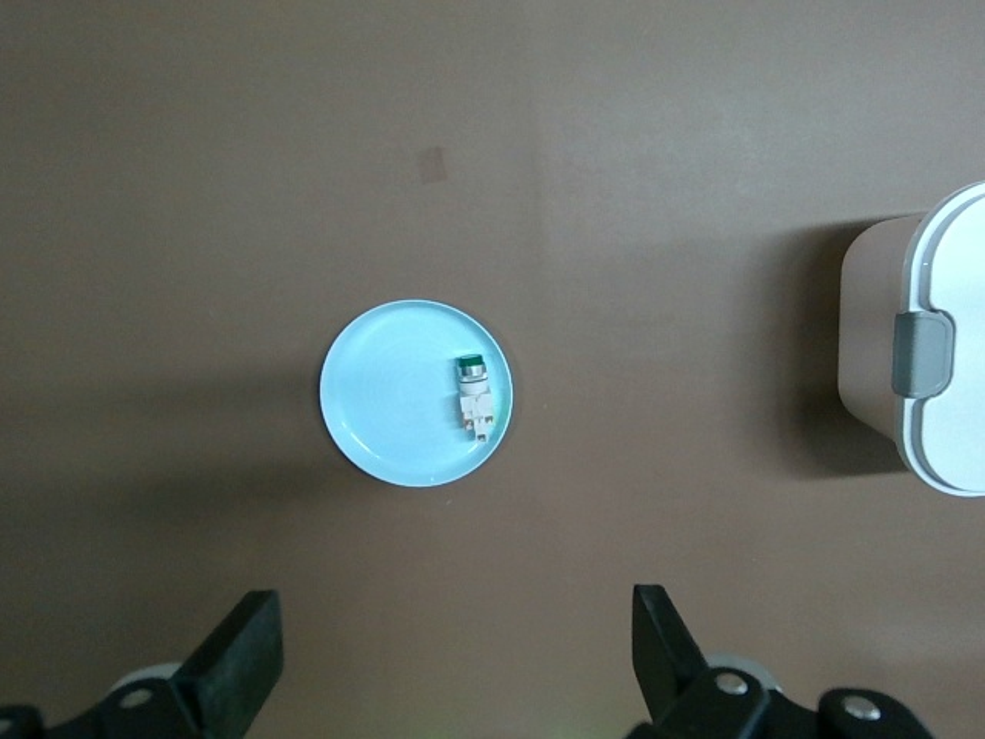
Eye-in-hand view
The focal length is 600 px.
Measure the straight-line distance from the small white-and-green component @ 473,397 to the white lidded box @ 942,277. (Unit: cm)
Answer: 37.9 centimeters
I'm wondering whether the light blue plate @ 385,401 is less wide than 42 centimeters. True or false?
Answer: true
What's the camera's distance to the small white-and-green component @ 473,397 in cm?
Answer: 55.7 centimeters
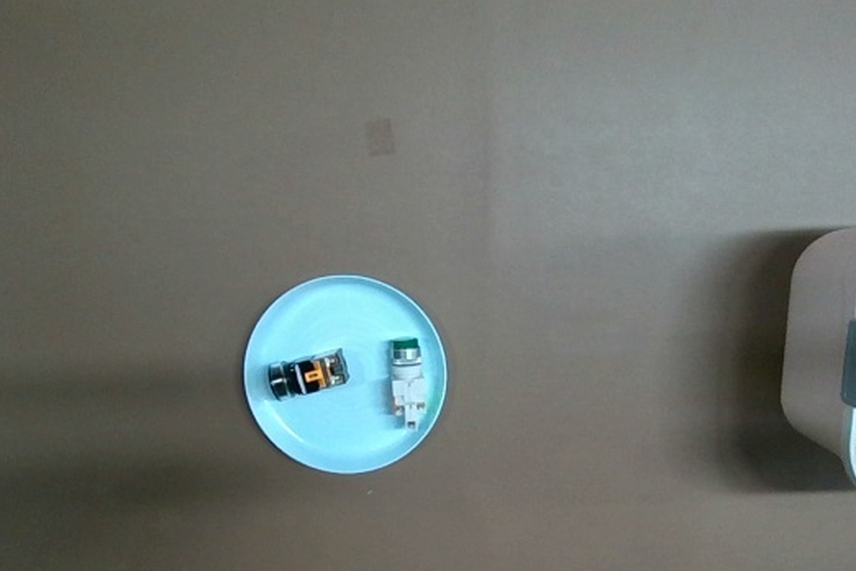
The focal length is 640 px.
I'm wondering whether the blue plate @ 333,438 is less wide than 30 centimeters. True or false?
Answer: true
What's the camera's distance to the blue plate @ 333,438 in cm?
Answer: 60.7 centimeters
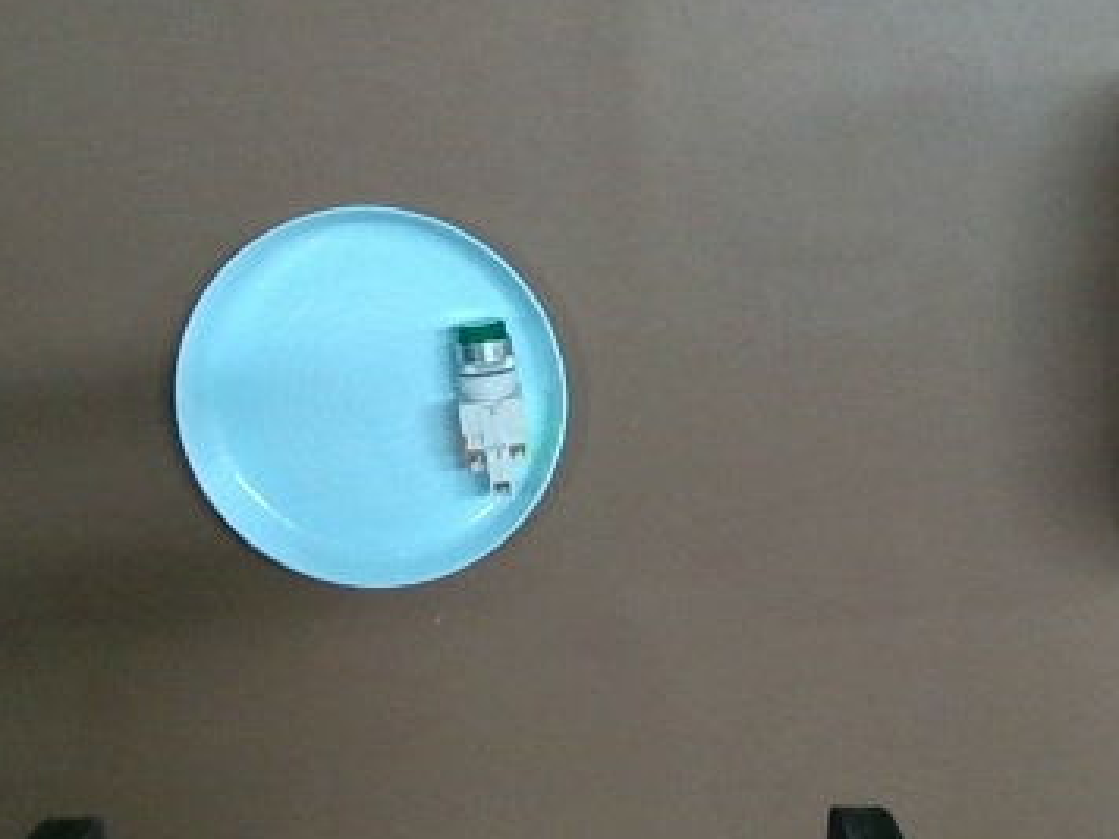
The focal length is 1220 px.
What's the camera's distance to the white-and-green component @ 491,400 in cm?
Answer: 55.9 centimeters
